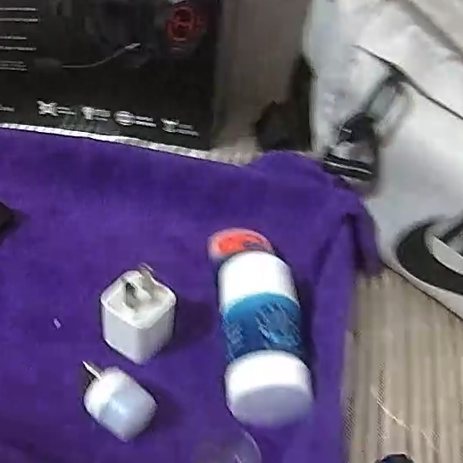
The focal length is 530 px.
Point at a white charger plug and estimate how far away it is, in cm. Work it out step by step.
Position in the image: (136, 314)
Edges: (108, 344), (166, 286)
Apparent span = sqrt((166 - 108)^2 + (344 - 286)^2) = 82 px
Physical span: about 3.9 cm
Distance = focal length * physical span / apparent span = 530 * 3.9 / 82 = 25.2 cm
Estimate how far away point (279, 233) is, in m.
0.30
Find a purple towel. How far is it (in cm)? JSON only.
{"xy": [9, 376], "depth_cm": 24.4}
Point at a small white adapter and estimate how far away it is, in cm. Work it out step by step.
Position in the image: (117, 402)
Edges: (93, 418), (133, 379)
Apparent span = sqrt((133 - 93)^2 + (418 - 379)^2) = 56 px
Physical span: about 2.4 cm
Distance = focal length * physical span / apparent span = 530 * 2.4 / 56 = 22.7 cm
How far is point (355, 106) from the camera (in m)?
0.25
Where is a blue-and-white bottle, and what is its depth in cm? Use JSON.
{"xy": [260, 326], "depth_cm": 22.3}
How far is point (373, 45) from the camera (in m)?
0.23
